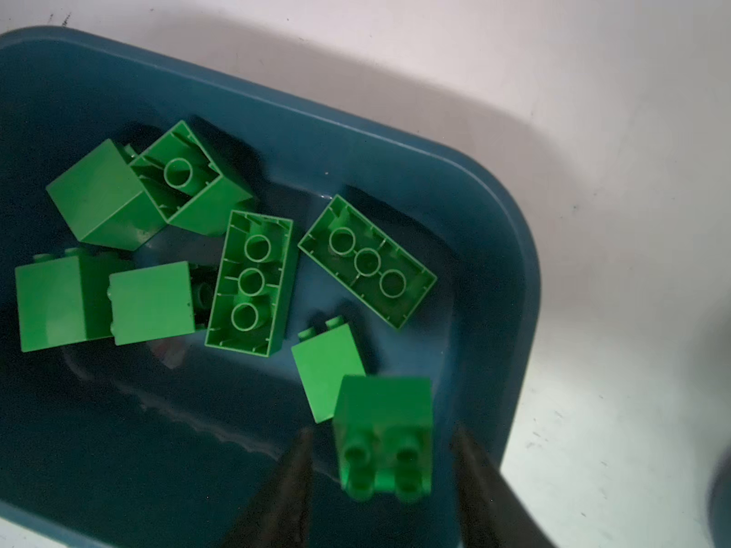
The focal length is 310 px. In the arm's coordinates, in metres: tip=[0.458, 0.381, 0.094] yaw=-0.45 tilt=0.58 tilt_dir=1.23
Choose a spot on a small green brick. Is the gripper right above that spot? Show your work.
Small green brick: at (326, 355)
Spot straight below the gripper: (391, 382)
Error right in the picture ~ -0.032 m
Error up in the picture ~ 0.016 m
Picture right, in the arm's axes = (cos(yaw), sin(yaw)) = (cos(-0.45), sin(-0.45)) = (0.900, -0.435)
Picture up, in the arm's axes = (-sin(yaw), cos(yaw)) = (0.435, 0.900)
Move = error right * picture right + error up * picture up = -0.032 * (0.900, -0.435) + 0.016 * (0.435, 0.900) = (-0.022, 0.028) m
New position = tip + move = (0.458, 0.381) + (-0.022, 0.028) = (0.436, 0.409) m
Distance to move = sqrt((-0.022)**2 + 0.028**2) = 0.036 m
Lined up (within 0.02 m)? 0.036 >= 0.02, so no
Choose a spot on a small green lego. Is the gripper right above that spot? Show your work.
Small green lego: at (64, 311)
Spot straight below the gripper: (391, 382)
Error right in the picture ~ -0.152 m
Error up in the picture ~ 0.038 m
Picture right, in the arm's axes = (cos(yaw), sin(yaw)) = (cos(-0.45), sin(-0.45)) = (0.900, -0.435)
Picture up, in the arm's axes = (-sin(yaw), cos(yaw)) = (0.435, 0.900)
Move = error right * picture right + error up * picture up = -0.152 * (0.900, -0.435) + 0.038 * (0.435, 0.900) = (-0.120, 0.100) m
New position = tip + move = (0.458, 0.381) + (-0.120, 0.100) = (0.338, 0.481) m
Distance to move = sqrt((-0.120)**2 + 0.100**2) = 0.156 m
Lined up (within 0.02 m)? 0.156 >= 0.02, so no
